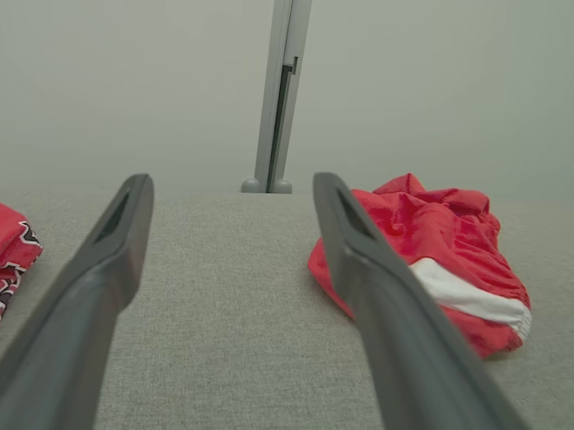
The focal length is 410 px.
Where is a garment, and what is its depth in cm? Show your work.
Position in the image: (437, 223)
Opposite edges: (402, 176), (528, 332)
Size in the image = √((528 - 402)² + (332 - 176)²) = 201 px
True size ≈ 16.1 cm
Depth = focal length × true size / size in the image = 410 × 16.1 / 201 = 32.8 cm
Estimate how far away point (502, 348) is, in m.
0.291
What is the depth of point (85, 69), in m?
0.743
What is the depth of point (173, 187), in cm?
85.5
